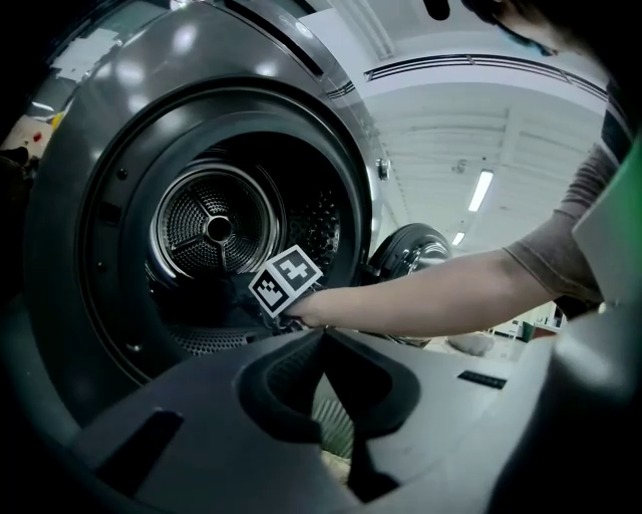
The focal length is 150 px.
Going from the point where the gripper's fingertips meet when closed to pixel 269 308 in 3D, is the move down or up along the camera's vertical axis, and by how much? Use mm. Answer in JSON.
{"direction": "down", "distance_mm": 26}

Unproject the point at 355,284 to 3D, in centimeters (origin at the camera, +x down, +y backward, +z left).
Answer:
(7.5, -38.1, -8.8)

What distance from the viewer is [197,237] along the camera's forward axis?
44.6 cm

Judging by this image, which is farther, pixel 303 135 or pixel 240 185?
pixel 240 185

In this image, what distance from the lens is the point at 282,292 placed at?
19.6 centimetres

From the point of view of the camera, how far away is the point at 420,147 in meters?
1.811

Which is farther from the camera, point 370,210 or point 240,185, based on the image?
point 240,185

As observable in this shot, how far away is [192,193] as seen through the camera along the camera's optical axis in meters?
0.400

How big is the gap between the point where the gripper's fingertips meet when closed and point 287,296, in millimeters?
99

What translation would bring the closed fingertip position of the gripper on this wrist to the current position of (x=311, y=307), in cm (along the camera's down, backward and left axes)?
(2.1, -9.9, 2.2)

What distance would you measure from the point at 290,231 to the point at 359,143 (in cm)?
48.8

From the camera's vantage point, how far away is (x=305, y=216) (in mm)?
603

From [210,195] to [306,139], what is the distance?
0.466m

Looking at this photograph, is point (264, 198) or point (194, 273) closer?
point (194, 273)

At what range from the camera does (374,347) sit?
0.238ft

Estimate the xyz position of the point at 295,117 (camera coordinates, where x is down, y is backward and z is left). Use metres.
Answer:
(-0.175, -0.152, 0.033)

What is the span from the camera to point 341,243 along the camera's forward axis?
1.293 ft

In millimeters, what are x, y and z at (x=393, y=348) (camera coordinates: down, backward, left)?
(50, -69, -38)

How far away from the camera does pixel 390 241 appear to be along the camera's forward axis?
0.383m

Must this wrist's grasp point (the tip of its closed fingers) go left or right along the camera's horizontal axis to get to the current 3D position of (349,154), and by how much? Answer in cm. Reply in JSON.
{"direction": "right", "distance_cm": 4.5}

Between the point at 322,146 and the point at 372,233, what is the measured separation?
251 millimetres

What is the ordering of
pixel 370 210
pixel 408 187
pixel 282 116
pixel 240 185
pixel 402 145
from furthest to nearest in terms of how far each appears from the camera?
pixel 408 187
pixel 402 145
pixel 240 185
pixel 370 210
pixel 282 116

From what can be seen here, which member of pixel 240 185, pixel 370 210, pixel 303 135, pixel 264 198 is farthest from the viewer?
pixel 264 198

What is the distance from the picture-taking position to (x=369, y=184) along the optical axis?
1.010ft

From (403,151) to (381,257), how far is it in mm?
2712

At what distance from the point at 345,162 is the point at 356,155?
29 mm

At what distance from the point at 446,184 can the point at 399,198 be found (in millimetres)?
1206
